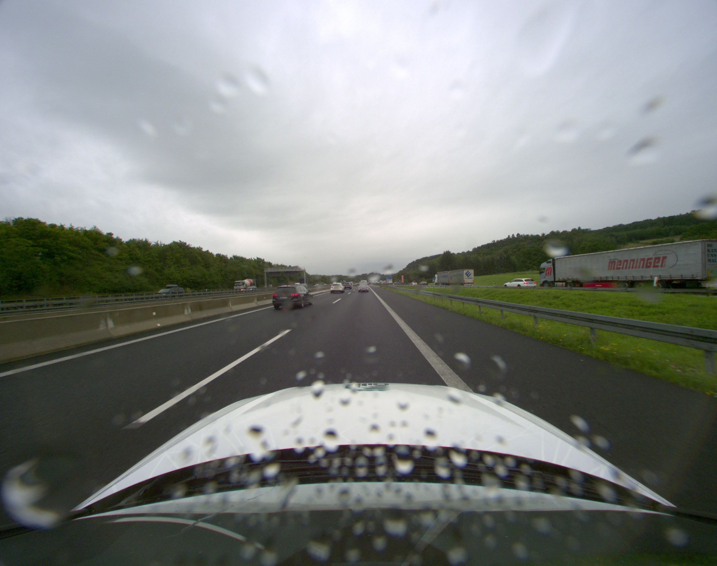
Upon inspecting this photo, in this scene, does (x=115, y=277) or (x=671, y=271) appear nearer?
(x=671, y=271)

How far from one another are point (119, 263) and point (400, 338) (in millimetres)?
65342

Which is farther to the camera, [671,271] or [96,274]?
[96,274]

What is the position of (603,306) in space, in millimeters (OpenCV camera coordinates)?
(9247, 935, 10331)

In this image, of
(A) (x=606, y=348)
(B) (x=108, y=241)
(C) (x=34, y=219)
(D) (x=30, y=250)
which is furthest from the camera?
(B) (x=108, y=241)

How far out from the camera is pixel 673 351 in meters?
5.40

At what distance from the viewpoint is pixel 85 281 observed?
142 feet

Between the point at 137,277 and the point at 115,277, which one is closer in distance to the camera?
the point at 115,277

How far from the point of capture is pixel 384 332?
824 cm

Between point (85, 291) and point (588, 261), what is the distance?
70.0 metres

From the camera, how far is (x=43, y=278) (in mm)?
36357

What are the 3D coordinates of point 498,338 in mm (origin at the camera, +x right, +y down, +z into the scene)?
(3525, 1486, 7029)

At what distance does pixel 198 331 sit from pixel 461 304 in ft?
46.7

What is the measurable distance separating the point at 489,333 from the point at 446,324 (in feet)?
5.70

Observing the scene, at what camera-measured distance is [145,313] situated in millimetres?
9188

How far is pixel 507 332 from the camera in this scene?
793 centimetres

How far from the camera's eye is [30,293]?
3608 centimetres

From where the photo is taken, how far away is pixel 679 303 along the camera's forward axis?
8.70 m

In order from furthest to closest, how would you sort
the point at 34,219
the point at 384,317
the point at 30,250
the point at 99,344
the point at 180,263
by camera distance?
the point at 180,263 > the point at 34,219 > the point at 30,250 > the point at 384,317 > the point at 99,344

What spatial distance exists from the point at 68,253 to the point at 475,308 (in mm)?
60218

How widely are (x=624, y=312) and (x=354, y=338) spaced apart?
9.16m

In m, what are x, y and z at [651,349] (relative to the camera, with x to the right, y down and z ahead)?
(5.62, 1.32, 5.24)

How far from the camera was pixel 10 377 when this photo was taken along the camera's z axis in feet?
15.0
